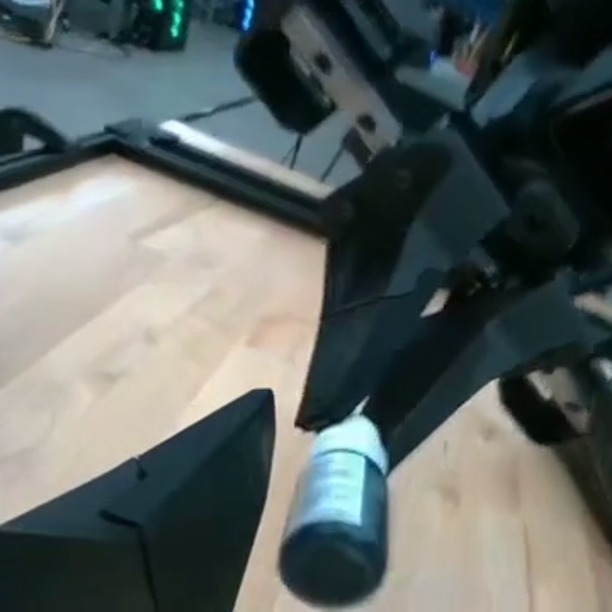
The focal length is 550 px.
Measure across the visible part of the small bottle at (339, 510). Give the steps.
Real size: about 1.7 cm
Edges: (291, 510), (386, 510)
Size in pixels = 386 - 291 = 95 px
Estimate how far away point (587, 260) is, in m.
0.17
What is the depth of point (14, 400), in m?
0.31
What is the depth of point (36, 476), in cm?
27.5
